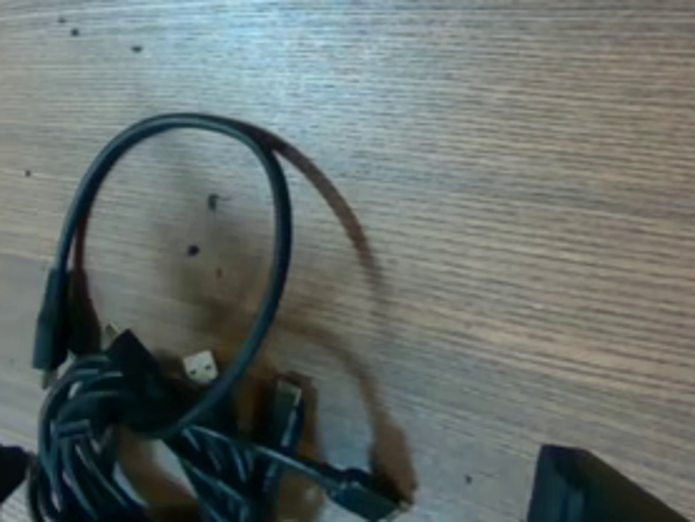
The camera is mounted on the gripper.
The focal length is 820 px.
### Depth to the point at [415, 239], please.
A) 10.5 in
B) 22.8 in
A

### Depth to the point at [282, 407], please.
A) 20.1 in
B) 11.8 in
B

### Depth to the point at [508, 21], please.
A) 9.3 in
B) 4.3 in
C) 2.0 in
A

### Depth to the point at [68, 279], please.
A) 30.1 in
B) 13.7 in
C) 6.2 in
B

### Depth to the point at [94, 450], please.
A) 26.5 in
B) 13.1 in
B

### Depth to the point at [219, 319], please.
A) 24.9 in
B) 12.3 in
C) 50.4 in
B

